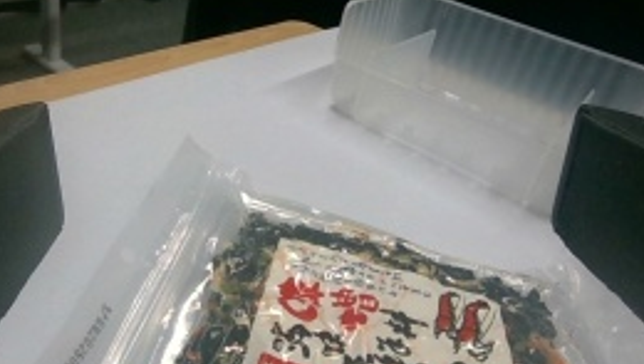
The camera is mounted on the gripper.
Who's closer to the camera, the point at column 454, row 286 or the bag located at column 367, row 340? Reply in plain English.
Of the point at column 454, row 286 and the bag located at column 367, row 340, the shallower in depth is the bag located at column 367, row 340.

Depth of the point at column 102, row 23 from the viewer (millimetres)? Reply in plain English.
Along the camera's viewing axis, the point at column 102, row 23 is 2119 mm out.

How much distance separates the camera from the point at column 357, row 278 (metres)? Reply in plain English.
The point at column 357, row 278 has a depth from the camera of 0.281 m.

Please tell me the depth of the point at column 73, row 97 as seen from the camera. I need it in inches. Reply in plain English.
The z-distance from the camera to the point at column 73, row 97 is 15.7 in.

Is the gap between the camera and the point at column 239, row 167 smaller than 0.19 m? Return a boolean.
false

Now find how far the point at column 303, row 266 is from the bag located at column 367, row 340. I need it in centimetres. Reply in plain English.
Measured point to point, the bag located at column 367, row 340 and the point at column 303, row 266 are 5.2 cm apart.

